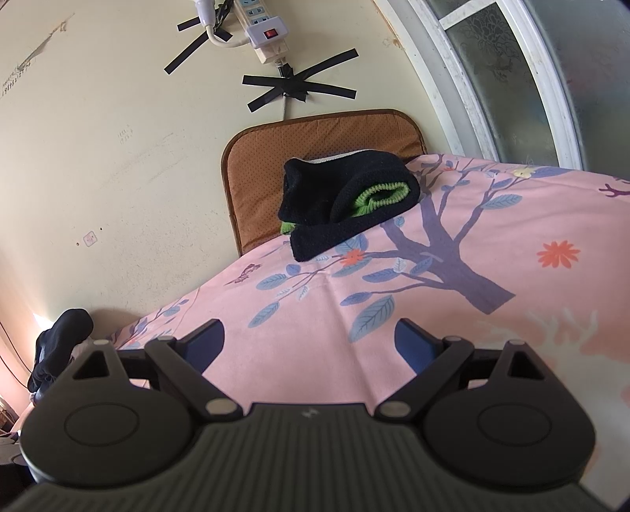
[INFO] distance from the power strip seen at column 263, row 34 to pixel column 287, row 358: 45.7 centimetres
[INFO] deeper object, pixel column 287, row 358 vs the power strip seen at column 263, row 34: the power strip seen at column 263, row 34
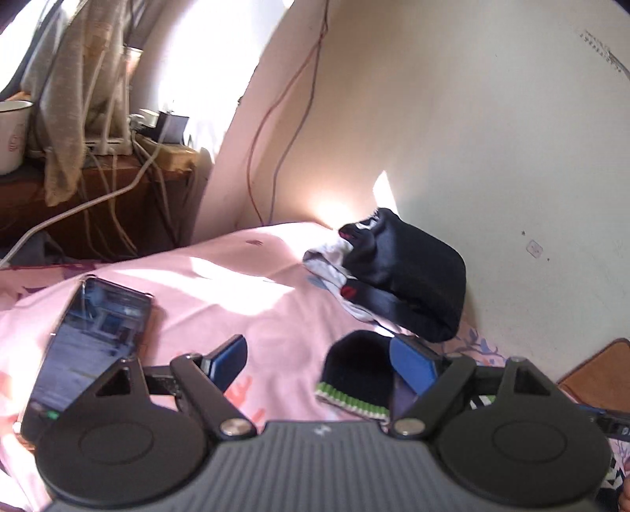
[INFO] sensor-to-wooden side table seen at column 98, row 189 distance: 30.3 centimetres
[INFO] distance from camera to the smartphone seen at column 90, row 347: 15.5 centimetres
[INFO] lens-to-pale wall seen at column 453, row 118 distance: 43.2 centimetres
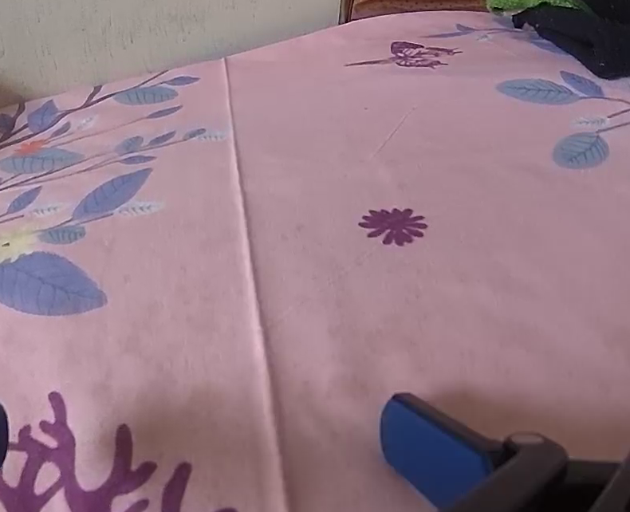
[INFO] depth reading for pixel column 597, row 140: 26.3 centimetres
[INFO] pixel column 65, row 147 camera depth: 34.3 centimetres
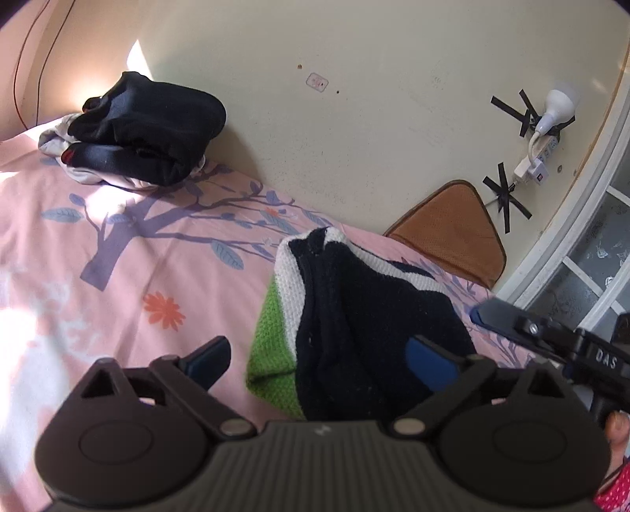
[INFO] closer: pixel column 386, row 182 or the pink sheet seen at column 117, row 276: the pink sheet seen at column 117, row 276
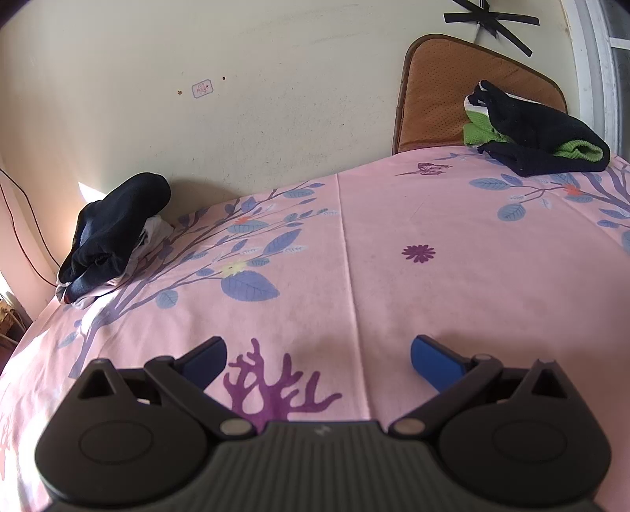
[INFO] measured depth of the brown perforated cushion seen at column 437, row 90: 36.7 centimetres
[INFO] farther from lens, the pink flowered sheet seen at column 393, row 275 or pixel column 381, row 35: pixel column 381, row 35
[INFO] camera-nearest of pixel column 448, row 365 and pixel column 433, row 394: pixel column 448, row 365
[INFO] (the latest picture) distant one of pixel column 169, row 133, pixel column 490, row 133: pixel column 169, row 133
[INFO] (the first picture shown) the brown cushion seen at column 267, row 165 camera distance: 47.1 centimetres
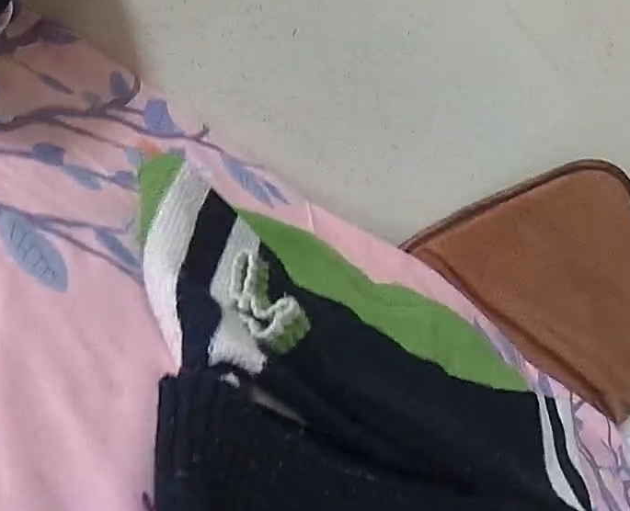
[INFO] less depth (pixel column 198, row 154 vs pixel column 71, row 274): pixel column 71, row 274
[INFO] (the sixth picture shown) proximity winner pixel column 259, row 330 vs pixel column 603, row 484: pixel column 259, row 330
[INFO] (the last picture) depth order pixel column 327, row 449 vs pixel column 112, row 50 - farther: pixel column 112, row 50
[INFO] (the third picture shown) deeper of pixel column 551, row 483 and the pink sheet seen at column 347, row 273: the pink sheet seen at column 347, row 273
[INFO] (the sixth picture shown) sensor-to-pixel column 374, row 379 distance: 32.0 centimetres
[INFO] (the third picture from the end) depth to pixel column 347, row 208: 54.1 centimetres
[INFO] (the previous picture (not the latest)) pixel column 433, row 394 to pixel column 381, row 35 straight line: 46.4 centimetres
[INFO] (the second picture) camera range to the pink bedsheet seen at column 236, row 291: 29.7 centimetres
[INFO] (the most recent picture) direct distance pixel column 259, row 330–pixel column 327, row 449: 5.7 centimetres
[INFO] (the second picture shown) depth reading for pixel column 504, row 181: 43.1 centimetres
